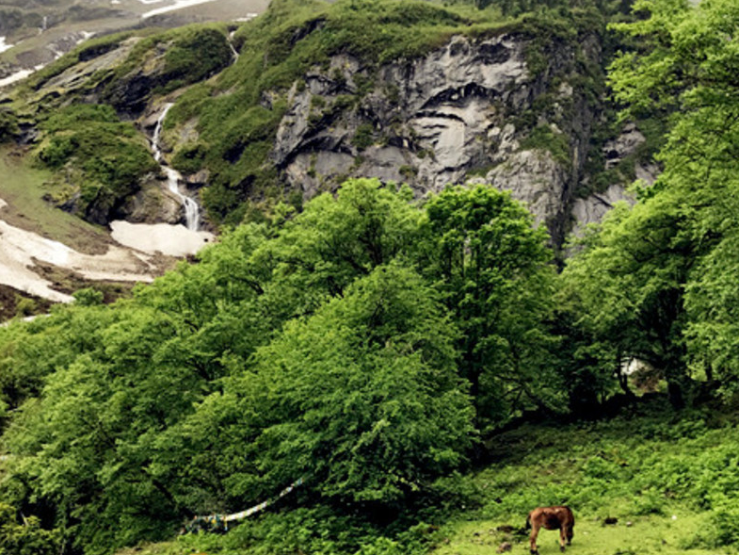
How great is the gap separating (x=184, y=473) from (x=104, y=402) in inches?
224

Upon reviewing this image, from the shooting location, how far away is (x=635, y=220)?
101 feet

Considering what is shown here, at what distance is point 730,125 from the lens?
22303 mm

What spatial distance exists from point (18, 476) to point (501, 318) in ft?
85.6

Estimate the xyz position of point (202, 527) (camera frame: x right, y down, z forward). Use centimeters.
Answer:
(-590, 885, 2403)

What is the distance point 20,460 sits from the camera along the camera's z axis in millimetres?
36197

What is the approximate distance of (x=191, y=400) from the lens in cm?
2845

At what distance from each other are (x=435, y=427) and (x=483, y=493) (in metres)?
3.58

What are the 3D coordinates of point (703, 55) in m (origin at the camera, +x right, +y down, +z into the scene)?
(9.96, -6.60, 21.13)

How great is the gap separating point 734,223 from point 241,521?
18.8 m

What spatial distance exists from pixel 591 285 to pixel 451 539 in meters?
16.6

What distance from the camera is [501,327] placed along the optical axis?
101 feet

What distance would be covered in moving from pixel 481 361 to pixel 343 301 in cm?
793

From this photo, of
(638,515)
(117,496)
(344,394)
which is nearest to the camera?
(638,515)

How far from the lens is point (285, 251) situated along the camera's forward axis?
31705 mm

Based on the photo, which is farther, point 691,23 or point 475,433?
point 475,433

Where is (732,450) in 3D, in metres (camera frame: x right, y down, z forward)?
(10.59, 5.07, 20.32)

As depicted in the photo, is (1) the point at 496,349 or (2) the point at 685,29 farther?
(1) the point at 496,349

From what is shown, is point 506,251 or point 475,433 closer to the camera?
point 475,433

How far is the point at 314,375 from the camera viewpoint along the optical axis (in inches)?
896

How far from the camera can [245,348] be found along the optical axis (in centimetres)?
2978

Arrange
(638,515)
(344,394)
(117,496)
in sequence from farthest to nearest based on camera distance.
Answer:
(117,496) > (344,394) > (638,515)

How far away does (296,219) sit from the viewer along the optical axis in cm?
3627
